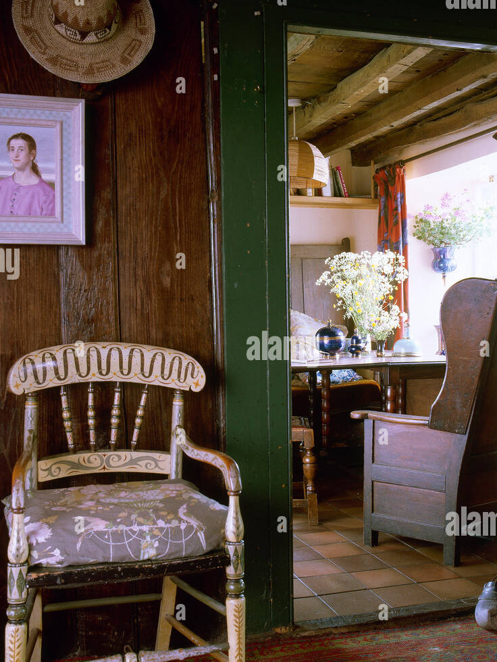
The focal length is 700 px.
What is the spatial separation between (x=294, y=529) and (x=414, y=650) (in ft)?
5.48

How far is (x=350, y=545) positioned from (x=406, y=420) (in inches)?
31.2

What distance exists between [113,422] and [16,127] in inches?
39.7

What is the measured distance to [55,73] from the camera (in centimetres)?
234

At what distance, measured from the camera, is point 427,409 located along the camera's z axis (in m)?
5.11

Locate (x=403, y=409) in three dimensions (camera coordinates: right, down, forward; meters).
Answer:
(1.11, 0.56, 4.92)

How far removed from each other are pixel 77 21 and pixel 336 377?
11.4ft

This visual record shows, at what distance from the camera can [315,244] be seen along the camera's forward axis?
24.9 ft

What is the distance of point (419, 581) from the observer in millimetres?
3078

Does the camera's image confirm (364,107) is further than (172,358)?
Yes

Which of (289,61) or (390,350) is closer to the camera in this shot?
(289,61)

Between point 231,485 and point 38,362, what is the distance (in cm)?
76

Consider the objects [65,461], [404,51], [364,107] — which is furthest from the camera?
[364,107]

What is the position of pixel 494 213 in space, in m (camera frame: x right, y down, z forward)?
(2.31, -1.10, 6.53)

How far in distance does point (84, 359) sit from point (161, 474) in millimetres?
511

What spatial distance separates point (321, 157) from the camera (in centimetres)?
509

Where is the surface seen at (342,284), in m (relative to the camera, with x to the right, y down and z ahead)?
(0.81, -0.40, 5.97)

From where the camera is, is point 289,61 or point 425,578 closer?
point 425,578

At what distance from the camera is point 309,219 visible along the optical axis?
299 inches

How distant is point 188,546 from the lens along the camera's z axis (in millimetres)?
1866

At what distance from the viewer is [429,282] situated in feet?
23.7

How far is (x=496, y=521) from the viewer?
140 inches

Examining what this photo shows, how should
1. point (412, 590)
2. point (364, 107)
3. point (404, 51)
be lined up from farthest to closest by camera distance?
1. point (364, 107)
2. point (404, 51)
3. point (412, 590)
